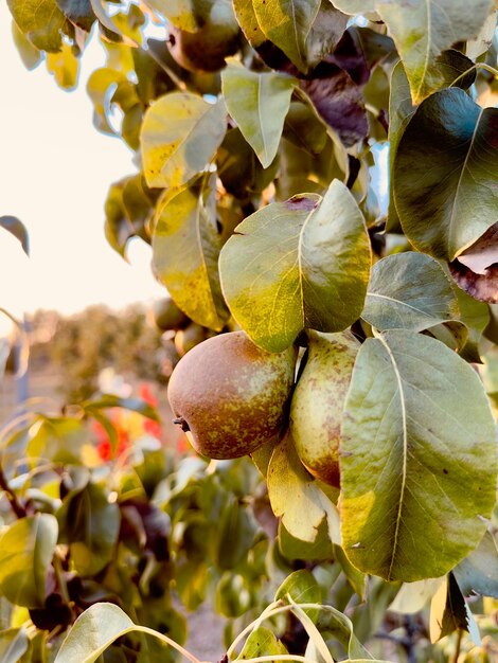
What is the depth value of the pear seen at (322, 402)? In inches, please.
It's 19.1 in away.
